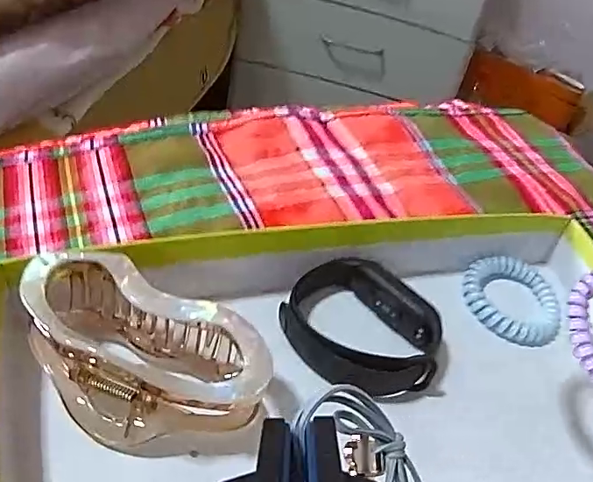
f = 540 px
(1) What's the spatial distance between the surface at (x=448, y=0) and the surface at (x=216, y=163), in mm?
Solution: approx. 658 mm
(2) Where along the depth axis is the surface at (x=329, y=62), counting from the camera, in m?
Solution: approx. 0.88 m
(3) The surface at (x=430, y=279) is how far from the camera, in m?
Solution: approx. 0.25 m
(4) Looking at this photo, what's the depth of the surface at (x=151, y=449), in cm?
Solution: approx. 17 cm
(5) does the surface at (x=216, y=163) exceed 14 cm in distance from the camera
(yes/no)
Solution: yes
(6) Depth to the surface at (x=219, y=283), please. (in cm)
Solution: approx. 21 cm
